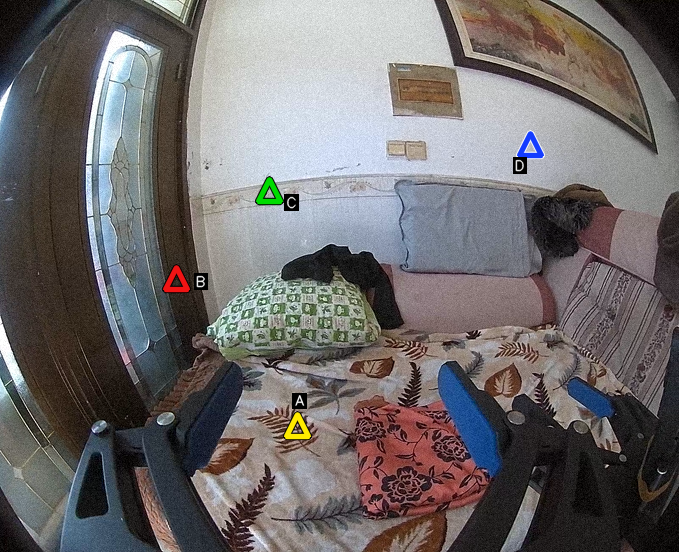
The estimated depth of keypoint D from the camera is 84 cm.
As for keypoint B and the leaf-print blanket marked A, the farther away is keypoint B.
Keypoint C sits 110 cm from the camera.
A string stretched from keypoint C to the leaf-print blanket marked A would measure 98 cm.
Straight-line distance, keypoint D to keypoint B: 180 cm.
